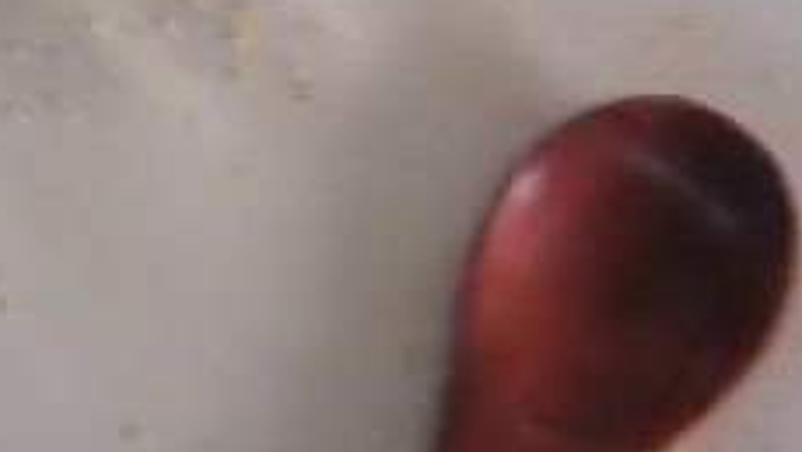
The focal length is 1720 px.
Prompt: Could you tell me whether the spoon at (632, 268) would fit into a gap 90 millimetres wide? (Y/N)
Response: Y

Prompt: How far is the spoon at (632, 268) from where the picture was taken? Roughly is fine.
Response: 251 millimetres

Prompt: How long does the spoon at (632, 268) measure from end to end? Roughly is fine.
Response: 63 millimetres

